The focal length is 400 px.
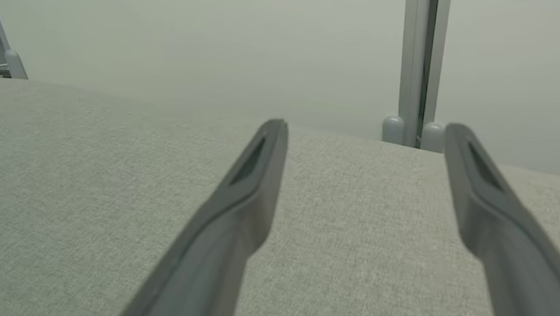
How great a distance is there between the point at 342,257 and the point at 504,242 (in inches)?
8.17

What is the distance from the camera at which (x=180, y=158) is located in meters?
0.39

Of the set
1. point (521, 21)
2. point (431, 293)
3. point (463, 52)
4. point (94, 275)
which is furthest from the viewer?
point (463, 52)

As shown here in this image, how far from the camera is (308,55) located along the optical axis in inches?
27.51

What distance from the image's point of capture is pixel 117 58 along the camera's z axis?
3.082 ft

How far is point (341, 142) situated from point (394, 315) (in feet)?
0.70

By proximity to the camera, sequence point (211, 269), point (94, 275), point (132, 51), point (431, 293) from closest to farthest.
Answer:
point (211, 269)
point (431, 293)
point (94, 275)
point (132, 51)

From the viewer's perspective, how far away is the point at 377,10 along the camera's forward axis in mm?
591

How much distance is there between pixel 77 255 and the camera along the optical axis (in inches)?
11.68

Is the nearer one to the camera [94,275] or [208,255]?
[208,255]

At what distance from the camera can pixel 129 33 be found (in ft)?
2.90

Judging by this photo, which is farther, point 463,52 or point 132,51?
point 132,51

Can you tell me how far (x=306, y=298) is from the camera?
0.806 feet

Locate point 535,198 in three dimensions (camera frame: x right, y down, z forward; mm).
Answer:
(216, 37, 310)

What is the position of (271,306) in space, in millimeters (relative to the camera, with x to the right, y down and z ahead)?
(-3, 84, 244)

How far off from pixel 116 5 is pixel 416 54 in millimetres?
620

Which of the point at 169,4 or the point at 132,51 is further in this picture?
the point at 132,51

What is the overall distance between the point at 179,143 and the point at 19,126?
18.3cm

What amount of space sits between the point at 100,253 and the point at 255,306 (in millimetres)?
115

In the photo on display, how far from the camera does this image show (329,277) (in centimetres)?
25.6

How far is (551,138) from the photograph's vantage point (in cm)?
56.2

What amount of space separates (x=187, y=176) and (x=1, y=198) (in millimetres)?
136

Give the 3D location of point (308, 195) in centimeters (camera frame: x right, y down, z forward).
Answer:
(2.3, 3.0, 32.7)
